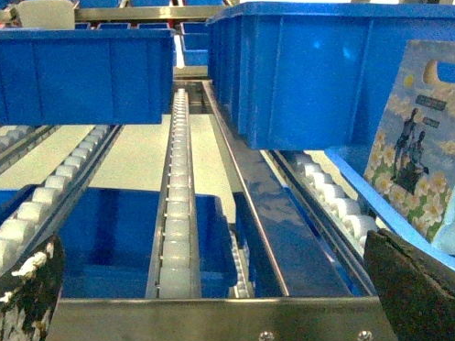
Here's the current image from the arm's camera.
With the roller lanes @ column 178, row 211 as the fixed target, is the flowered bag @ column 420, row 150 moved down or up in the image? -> down
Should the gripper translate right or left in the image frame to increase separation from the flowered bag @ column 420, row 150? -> left
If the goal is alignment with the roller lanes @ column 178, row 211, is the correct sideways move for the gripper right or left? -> left
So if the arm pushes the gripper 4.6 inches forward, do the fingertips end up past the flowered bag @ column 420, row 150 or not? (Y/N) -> N
